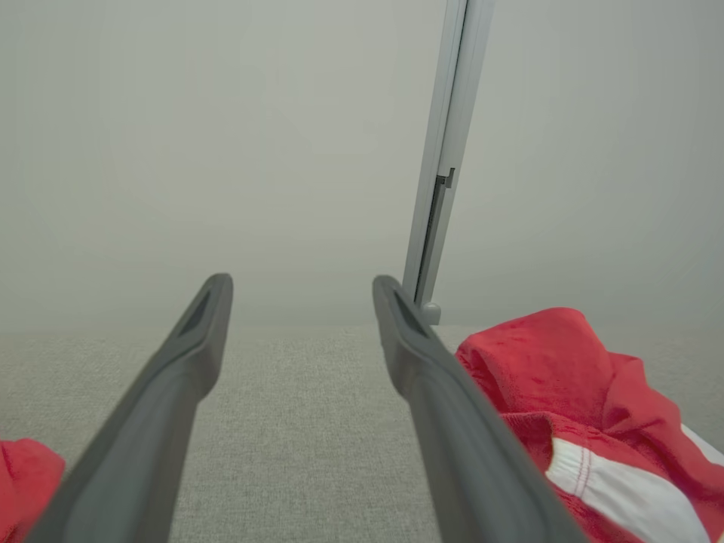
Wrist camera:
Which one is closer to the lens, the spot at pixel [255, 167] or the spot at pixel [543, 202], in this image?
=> the spot at pixel [255, 167]
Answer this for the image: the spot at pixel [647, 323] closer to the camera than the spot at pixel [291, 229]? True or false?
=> false
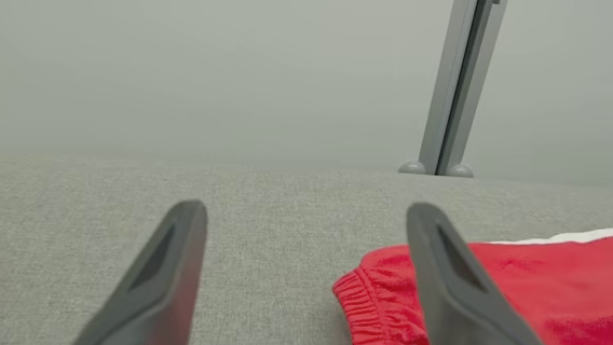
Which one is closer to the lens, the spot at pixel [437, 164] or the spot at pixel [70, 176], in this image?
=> the spot at pixel [70, 176]
